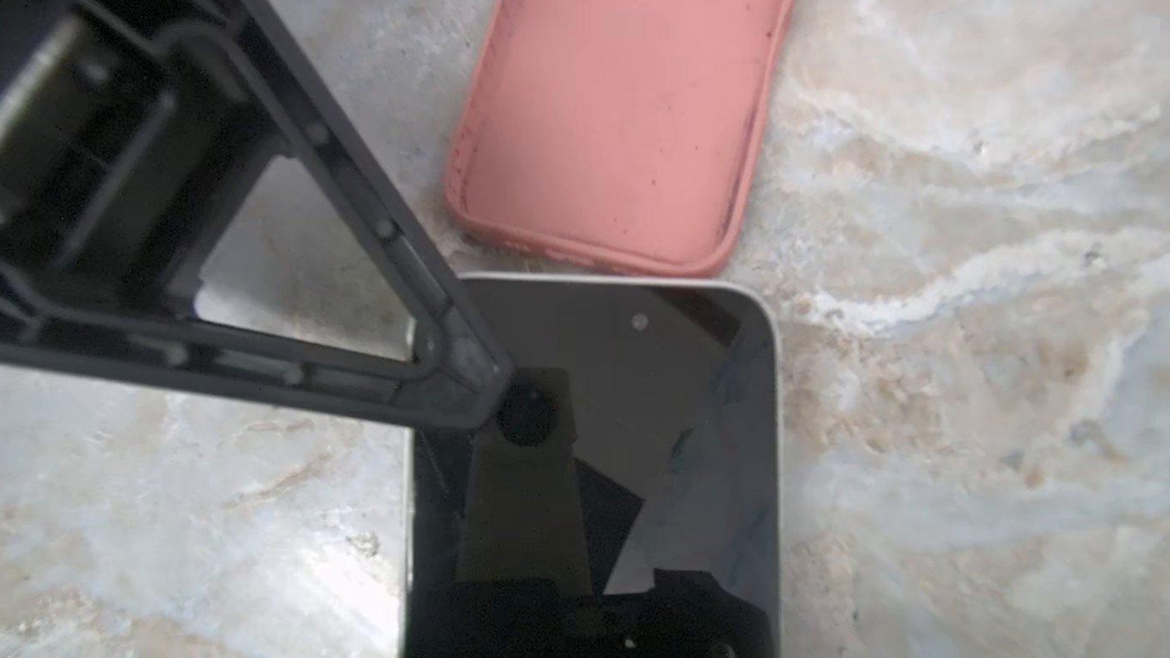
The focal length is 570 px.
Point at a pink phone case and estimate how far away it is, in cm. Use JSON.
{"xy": [609, 131], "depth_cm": 14.8}
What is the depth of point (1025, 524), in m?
0.118
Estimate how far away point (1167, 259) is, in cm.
12.2
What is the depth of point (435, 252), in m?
0.091
